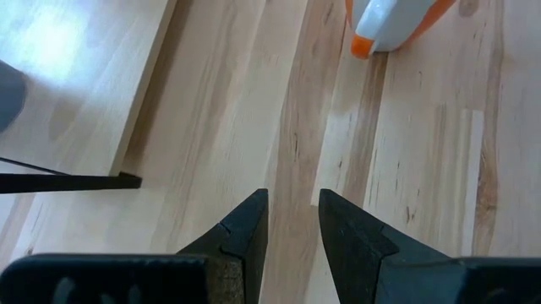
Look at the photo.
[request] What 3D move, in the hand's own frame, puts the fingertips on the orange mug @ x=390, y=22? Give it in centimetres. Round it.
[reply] right: 7, then up: 8, then forward: 11
